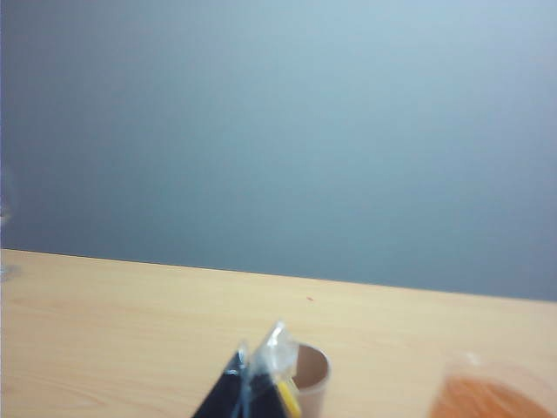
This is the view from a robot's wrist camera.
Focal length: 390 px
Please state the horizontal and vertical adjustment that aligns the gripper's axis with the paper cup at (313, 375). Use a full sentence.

The planar move that aligns the end effector with the paper cup at (313, 375) is 37 mm right and 277 mm down.

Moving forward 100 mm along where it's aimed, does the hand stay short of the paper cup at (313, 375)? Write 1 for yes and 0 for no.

1

